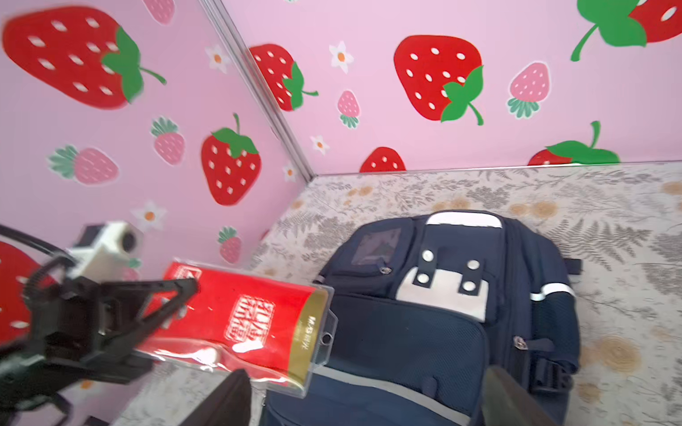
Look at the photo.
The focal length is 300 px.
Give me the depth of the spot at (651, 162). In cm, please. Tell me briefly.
In this image, the depth of the spot at (651, 162) is roughly 46.4 centimeters.
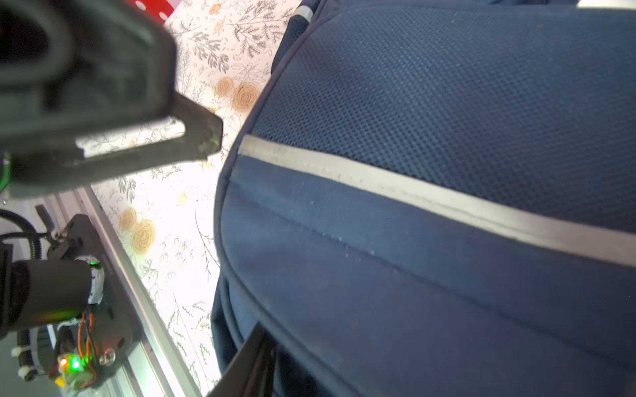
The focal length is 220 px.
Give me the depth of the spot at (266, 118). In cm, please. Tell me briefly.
In this image, the depth of the spot at (266, 118) is roughly 10.5 centimeters.
